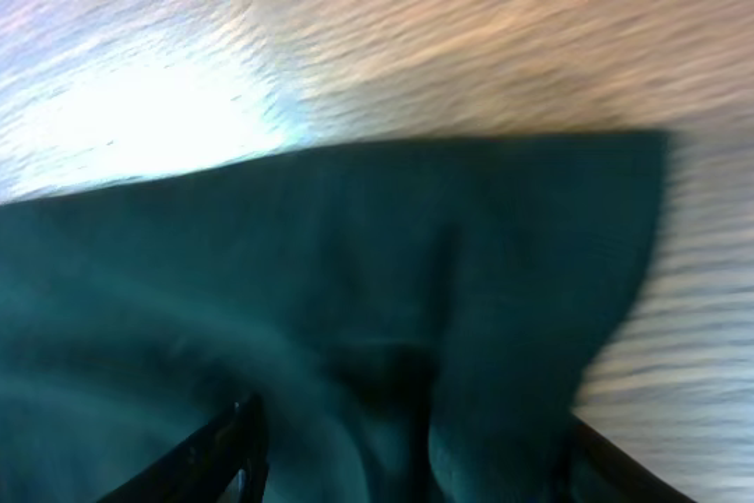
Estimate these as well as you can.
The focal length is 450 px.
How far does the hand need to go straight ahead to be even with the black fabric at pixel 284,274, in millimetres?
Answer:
22
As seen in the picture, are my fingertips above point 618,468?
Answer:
yes
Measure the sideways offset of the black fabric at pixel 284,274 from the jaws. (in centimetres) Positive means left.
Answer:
2.8
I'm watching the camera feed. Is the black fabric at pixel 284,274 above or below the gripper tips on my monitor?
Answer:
above
